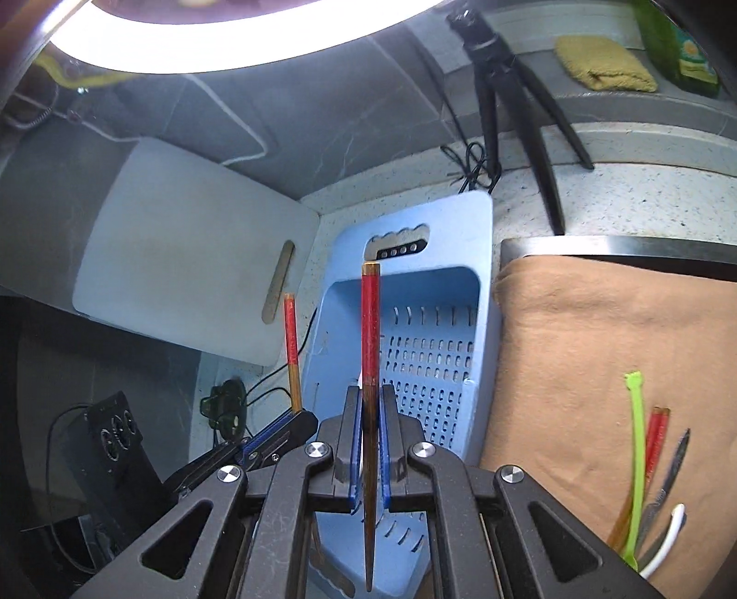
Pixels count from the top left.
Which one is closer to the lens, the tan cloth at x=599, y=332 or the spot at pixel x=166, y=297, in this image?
tan cloth at x=599, y=332
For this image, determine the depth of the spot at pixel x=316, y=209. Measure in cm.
47
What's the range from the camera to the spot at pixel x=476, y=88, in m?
0.16
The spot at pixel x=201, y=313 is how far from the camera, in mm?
363
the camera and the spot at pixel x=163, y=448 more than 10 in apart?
yep
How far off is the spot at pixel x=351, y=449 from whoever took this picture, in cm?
8
